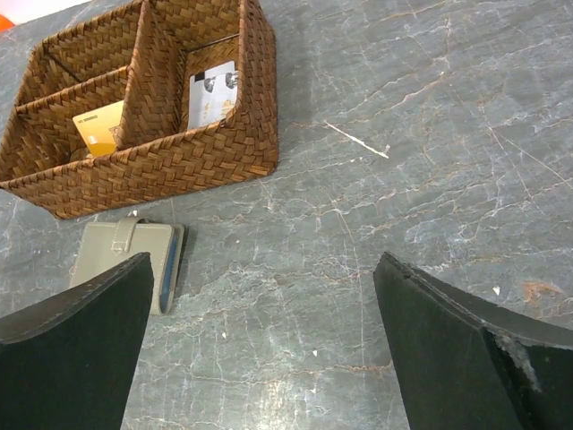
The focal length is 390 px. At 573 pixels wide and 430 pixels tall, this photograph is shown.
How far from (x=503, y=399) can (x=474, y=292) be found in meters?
0.197

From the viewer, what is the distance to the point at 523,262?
0.813ft

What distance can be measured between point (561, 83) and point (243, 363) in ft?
1.002

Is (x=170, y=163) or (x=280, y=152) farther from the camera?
(x=280, y=152)

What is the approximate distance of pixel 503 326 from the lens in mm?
79

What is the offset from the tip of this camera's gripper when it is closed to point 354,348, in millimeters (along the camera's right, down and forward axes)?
(54, 71, 110)

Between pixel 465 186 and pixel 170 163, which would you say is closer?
pixel 465 186

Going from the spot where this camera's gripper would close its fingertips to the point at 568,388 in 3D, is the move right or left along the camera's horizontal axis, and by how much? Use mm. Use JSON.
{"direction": "right", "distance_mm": 49}

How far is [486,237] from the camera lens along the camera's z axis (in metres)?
0.261

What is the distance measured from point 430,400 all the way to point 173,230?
0.847 feet

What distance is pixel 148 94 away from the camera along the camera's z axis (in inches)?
13.75

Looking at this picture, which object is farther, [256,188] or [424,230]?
[256,188]

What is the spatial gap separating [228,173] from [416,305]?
24.3 cm

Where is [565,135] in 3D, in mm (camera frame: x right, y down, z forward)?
(189, -54, 271)

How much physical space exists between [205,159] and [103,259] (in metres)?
0.130

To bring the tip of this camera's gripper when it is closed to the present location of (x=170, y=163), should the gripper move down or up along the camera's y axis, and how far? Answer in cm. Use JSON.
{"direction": "up", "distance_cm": 5.9}

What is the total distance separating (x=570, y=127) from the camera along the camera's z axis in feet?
0.891

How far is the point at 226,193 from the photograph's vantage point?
1.133ft

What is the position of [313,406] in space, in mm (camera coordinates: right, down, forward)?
(18, 125, 253)

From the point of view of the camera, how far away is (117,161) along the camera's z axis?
0.306m

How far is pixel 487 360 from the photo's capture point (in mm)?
76

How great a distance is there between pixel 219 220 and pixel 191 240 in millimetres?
31

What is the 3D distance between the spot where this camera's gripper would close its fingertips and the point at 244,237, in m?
0.174

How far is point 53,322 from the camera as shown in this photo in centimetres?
8.0

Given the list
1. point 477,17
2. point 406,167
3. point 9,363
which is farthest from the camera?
point 477,17

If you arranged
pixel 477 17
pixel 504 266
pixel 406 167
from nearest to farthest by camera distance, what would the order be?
pixel 504 266, pixel 406 167, pixel 477 17

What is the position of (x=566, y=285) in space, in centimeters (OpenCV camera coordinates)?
(16.6, 4.2, 23.6)
